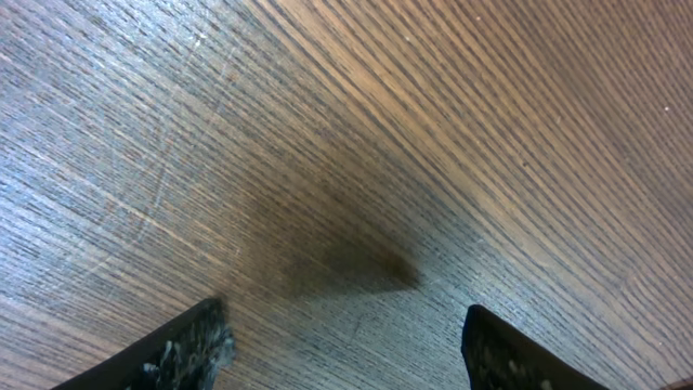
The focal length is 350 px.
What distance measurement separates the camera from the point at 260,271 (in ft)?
0.320

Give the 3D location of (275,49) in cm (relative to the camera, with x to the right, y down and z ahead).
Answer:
(-1.8, -3.6, 8.6)

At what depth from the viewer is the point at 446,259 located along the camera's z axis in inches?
4.30

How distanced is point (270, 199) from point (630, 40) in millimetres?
118

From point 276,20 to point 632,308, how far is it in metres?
0.158

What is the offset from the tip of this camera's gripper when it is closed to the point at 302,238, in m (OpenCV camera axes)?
(-0.011, -0.022, 0.003)

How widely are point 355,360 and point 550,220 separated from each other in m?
0.078

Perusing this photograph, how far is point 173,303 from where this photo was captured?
0.095 metres

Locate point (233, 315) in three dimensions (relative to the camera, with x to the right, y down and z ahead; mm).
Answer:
(-32, 34, 99)

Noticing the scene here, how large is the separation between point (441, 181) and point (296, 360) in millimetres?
69

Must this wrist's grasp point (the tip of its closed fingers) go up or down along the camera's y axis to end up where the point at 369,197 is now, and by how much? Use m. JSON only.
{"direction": "up", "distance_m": 0.033}

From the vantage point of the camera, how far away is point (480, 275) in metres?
0.113

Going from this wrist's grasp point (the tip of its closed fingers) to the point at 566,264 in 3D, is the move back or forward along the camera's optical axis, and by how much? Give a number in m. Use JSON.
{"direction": "forward", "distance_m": 0.024}

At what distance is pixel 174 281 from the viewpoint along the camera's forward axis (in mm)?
93

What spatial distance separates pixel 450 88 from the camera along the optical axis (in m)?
0.098

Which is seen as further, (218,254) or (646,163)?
(646,163)

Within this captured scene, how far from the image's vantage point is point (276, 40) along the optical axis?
0.086 metres

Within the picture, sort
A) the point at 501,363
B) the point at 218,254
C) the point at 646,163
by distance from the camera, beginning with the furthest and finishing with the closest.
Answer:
the point at 646,163, the point at 218,254, the point at 501,363

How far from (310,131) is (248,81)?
0.019m

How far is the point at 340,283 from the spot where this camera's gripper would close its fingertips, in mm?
12

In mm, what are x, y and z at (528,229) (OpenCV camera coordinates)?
(59, 11, 113)

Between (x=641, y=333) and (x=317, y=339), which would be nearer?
(x=317, y=339)

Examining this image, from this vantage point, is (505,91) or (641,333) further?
(641,333)

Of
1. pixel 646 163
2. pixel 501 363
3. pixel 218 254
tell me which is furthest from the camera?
pixel 646 163

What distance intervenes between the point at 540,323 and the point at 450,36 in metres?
0.101

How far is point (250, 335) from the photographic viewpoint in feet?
0.332

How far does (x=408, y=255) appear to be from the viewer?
0.106 metres
